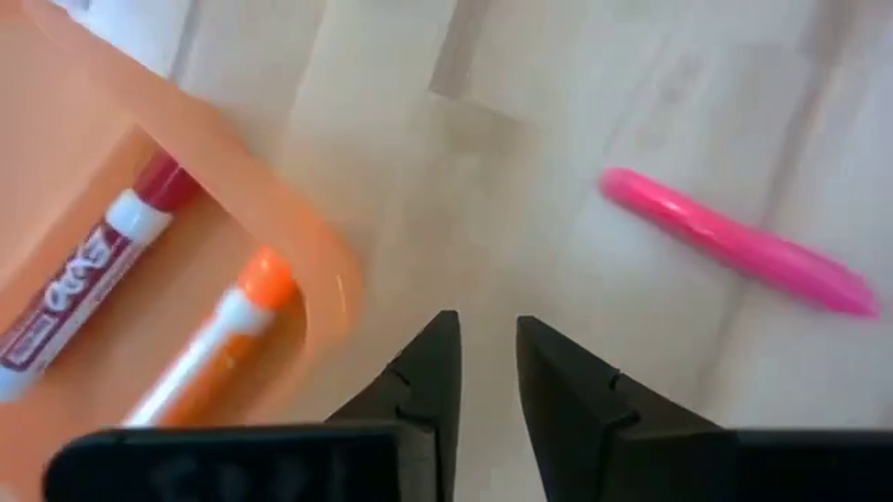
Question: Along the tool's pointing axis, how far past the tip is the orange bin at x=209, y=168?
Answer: about 67 millimeters

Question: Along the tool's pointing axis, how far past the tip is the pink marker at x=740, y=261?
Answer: about 36 millimeters

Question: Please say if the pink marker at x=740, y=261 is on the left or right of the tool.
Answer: right

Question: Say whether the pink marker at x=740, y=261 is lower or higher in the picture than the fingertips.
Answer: higher

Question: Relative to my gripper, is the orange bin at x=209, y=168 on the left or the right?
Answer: left

